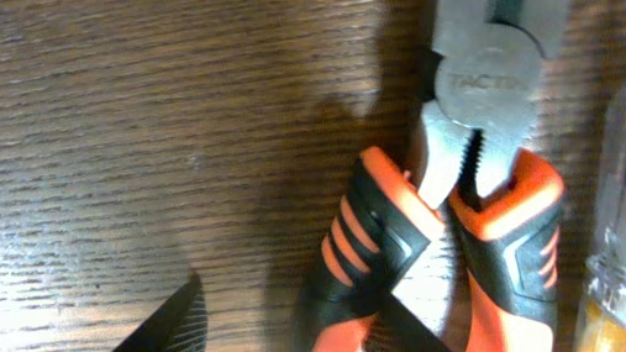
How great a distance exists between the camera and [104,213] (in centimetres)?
8.5

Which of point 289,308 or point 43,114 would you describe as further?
point 289,308

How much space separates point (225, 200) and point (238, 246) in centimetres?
1.2

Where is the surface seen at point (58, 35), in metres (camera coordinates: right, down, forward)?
(-0.047, -0.026, 0.068)

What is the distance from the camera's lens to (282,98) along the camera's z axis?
77mm

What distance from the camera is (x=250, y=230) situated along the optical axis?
0.089 m

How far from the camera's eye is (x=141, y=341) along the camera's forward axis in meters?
0.064

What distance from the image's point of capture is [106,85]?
0.241 feet

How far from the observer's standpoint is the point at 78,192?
82 mm

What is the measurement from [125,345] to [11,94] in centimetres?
5.3

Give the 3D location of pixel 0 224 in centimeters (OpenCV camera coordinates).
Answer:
(-7.0, 1.1, 8.5)

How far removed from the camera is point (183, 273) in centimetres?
9.3

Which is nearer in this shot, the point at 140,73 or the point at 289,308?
the point at 140,73

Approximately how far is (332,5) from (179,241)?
0.196ft

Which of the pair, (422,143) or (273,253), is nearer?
(422,143)

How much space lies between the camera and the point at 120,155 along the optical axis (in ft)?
0.261

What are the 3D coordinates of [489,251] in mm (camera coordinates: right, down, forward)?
(32, 14, 77)

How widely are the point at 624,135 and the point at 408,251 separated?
4.3 cm

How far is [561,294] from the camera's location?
10.3 centimetres
